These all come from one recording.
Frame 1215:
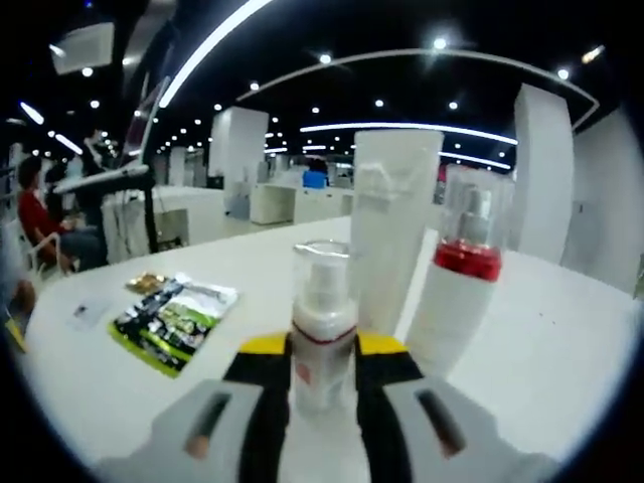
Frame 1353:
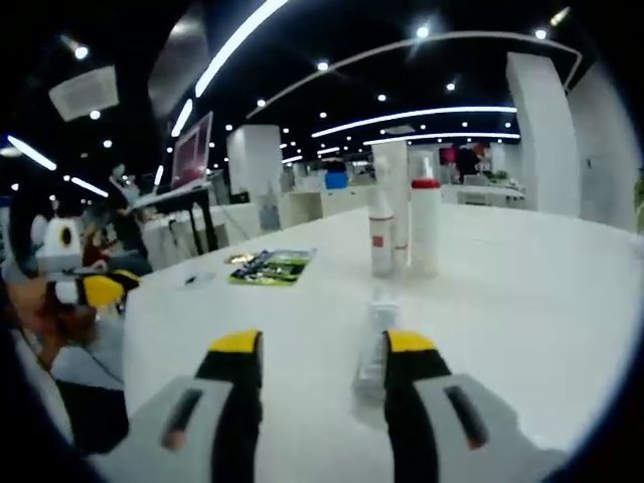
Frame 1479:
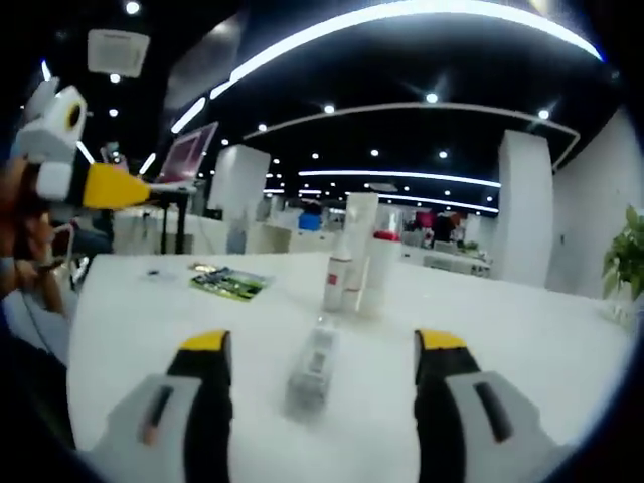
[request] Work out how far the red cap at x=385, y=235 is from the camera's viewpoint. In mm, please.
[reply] 284 mm
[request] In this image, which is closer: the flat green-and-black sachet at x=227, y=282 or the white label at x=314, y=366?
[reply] the white label
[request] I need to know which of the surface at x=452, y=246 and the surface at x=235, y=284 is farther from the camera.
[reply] the surface at x=452, y=246
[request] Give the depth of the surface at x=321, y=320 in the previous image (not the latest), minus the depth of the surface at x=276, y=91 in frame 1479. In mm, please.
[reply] -2348 mm
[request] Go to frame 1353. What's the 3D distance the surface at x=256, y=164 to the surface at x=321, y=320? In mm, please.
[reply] 4670 mm
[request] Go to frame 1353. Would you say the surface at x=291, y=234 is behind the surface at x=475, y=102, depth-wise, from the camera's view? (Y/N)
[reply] N
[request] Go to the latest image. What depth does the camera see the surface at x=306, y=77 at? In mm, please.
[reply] 2203 mm
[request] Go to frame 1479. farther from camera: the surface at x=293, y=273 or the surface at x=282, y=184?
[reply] the surface at x=282, y=184
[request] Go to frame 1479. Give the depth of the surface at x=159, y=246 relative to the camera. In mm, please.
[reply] 1366 mm
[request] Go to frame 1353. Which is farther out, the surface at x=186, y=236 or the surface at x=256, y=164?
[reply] the surface at x=256, y=164
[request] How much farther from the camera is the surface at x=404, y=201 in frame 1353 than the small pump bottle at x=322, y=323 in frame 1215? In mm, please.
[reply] 181 mm
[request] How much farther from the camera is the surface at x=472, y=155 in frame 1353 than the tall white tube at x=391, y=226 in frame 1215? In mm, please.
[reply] 2901 mm
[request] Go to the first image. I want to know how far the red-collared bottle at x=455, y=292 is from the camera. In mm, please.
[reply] 82 mm
